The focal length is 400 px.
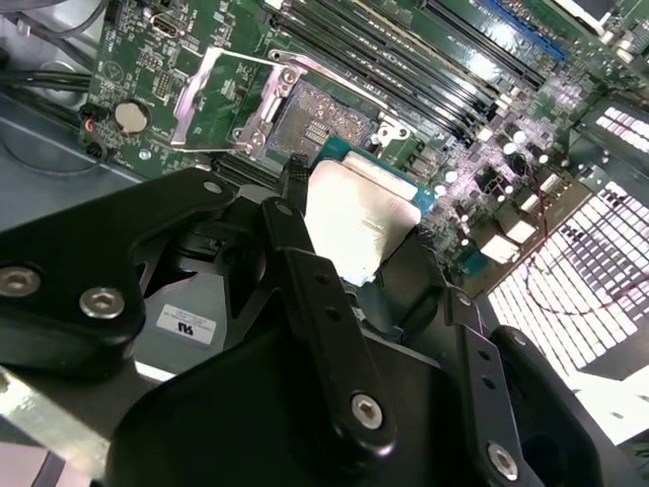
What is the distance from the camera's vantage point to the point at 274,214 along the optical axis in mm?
104

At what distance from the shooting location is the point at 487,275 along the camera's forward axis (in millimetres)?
308

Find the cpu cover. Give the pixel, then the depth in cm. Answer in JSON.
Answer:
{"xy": [193, 108], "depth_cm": 20.9}

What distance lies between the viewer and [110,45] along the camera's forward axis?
240mm

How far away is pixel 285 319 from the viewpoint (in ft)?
0.268

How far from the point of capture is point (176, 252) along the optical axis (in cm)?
9.9

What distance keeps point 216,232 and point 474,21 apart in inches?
8.17

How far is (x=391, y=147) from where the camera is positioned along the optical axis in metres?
0.274

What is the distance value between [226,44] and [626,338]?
269 mm

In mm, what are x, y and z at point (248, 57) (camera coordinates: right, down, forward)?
(-44, -110, 240)

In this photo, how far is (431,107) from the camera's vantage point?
256 millimetres

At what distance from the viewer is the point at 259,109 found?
0.254 meters

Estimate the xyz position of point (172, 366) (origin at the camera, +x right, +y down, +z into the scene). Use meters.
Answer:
(-0.072, 0.060, 0.191)

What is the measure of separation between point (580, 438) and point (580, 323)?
16.8 cm

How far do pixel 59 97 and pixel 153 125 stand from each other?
0.072 m

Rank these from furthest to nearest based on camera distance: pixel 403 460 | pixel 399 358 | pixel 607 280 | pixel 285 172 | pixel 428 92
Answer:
pixel 428 92
pixel 607 280
pixel 285 172
pixel 399 358
pixel 403 460

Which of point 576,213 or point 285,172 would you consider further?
point 576,213

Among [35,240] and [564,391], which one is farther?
[564,391]
